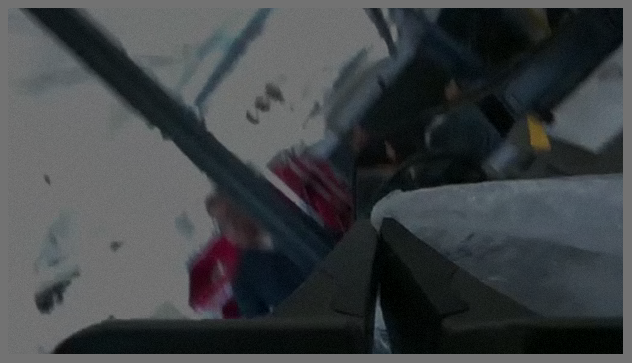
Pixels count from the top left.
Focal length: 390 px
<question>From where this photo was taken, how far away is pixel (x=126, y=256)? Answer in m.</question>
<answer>3.07 metres</answer>
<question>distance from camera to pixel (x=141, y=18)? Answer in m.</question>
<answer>2.25 metres</answer>
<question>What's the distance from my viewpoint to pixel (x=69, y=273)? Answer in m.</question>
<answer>2.98 metres</answer>
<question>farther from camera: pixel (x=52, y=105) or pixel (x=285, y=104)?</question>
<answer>pixel (x=285, y=104)</answer>
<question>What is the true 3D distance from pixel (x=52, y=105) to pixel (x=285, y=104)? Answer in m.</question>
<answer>1.52 metres</answer>
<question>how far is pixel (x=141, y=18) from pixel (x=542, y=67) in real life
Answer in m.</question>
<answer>2.38 metres</answer>
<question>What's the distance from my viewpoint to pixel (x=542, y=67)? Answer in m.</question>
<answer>0.36 metres</answer>
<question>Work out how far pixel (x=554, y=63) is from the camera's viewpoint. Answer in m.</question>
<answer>0.35 metres</answer>
